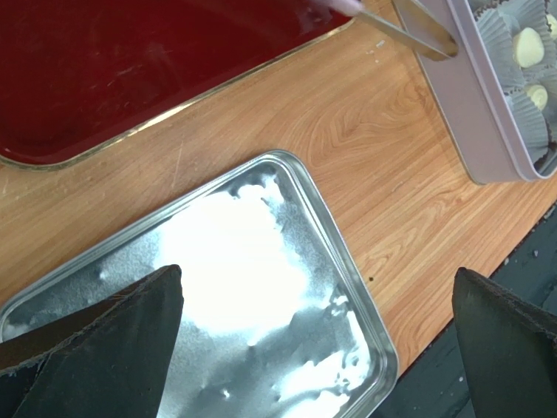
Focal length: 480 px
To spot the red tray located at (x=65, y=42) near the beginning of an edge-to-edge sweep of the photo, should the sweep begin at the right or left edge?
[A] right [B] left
B

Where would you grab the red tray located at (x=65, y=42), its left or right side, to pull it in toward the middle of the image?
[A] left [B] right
B

